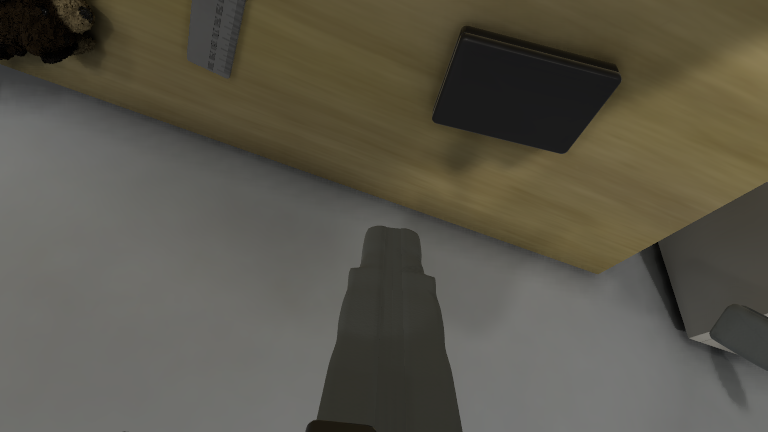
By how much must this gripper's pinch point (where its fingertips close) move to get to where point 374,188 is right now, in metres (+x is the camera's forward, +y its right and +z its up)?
(0.242, -0.013, 0.040)

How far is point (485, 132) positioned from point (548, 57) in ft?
0.23

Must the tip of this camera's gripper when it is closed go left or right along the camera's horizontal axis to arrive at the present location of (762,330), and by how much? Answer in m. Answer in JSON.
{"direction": "right", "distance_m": 0.147}

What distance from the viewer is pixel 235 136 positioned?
379mm

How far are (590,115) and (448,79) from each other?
10.4cm

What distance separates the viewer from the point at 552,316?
1.380ft

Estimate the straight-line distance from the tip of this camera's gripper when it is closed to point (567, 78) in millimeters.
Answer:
185

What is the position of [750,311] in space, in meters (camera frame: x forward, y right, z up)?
(0.168, 0.152, -0.040)

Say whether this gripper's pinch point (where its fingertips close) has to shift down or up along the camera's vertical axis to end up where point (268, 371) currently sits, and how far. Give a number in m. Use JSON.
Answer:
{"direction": "down", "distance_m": 0.102}

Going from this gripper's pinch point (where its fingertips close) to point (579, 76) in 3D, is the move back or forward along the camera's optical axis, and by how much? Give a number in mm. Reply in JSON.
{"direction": "forward", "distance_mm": 97}

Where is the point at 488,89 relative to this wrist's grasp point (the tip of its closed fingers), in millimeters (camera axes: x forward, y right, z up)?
(114, 70, 100)

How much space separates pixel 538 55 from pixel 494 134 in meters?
0.07

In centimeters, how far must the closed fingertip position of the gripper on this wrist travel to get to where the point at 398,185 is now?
23.7

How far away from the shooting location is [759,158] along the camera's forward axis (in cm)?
31.5

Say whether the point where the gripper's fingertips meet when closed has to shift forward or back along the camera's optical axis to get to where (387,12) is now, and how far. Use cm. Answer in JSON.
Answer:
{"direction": "forward", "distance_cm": 9.9}

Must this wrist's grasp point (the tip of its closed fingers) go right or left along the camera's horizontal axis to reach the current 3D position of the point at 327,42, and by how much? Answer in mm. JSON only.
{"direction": "left", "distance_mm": 43}

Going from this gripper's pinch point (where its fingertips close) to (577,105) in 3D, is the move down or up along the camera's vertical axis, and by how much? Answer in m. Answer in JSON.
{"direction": "up", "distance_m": 0.089}

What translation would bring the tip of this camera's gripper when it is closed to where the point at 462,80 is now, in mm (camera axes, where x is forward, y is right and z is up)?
(111, 51, 106)

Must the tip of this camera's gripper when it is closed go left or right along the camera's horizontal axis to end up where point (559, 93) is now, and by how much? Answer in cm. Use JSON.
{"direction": "right", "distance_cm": 11.7}

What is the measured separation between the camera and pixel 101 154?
34.2 cm
